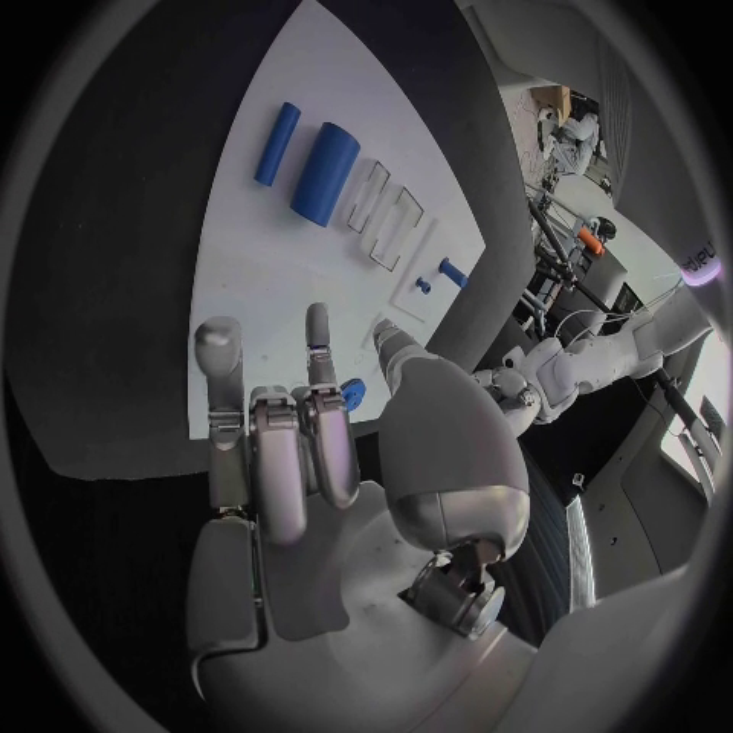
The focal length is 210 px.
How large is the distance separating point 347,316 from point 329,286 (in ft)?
0.15

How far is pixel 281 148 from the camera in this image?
0.10 m

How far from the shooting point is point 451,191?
0.21 metres

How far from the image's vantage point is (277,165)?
111mm

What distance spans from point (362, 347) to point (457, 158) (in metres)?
0.25

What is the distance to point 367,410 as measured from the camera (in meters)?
0.43

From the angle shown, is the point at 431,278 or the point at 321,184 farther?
the point at 431,278

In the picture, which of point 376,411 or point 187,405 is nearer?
point 187,405

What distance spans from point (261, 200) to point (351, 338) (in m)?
0.18

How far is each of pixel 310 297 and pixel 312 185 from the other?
0.10 meters

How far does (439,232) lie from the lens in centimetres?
23.8

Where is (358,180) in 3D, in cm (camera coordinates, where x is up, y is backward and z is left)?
(13.6, -16.0, 0.3)

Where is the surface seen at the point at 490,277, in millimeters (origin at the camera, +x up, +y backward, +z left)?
(164, -400, -298)

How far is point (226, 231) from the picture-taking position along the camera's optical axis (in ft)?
0.42

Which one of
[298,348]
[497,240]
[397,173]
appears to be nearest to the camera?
[397,173]

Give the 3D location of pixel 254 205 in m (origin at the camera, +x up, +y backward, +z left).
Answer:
(0.101, -0.129, 0.085)

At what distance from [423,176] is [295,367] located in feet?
0.78

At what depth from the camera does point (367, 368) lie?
0.34 m

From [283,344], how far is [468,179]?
0.992 ft

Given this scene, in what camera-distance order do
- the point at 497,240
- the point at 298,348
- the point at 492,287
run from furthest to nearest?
1. the point at 492,287
2. the point at 497,240
3. the point at 298,348

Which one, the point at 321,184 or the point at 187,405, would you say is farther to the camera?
the point at 187,405

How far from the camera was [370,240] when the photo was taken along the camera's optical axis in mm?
188

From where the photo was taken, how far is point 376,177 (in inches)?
6.16
